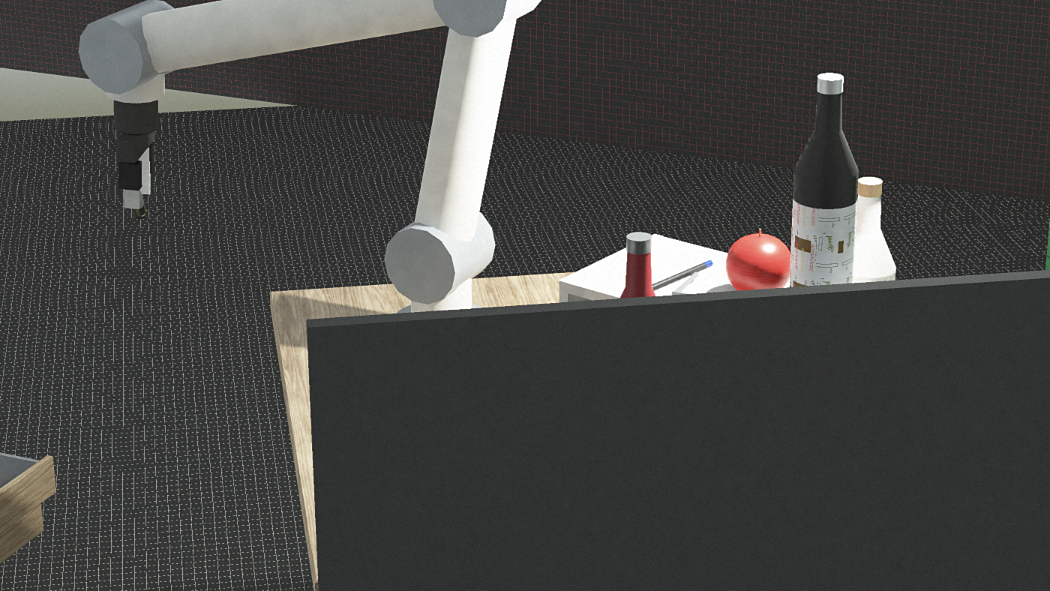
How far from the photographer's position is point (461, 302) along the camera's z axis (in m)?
3.135

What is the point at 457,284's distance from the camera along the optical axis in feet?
10.148

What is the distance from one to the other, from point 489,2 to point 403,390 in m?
0.845

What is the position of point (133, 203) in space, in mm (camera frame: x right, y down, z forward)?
(-562, -132, 3314)

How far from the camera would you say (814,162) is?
2717 mm

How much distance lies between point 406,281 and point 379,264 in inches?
114.89

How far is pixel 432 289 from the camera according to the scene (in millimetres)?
3094

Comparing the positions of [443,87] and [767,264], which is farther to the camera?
[443,87]

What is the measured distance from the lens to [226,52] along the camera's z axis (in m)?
3.142

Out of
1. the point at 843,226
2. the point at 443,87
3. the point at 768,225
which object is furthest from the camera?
the point at 768,225

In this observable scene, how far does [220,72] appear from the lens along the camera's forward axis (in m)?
7.379

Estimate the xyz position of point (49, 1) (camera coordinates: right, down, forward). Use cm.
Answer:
(-155.5, -96.2, 754.7)

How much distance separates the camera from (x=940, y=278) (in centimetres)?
226.4

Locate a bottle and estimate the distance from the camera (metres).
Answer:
[824, 197], 2.719 metres

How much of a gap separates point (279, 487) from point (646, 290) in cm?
224.1

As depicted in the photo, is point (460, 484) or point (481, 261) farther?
point (481, 261)

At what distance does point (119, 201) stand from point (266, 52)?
344.3cm

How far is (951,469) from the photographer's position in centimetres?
232.7
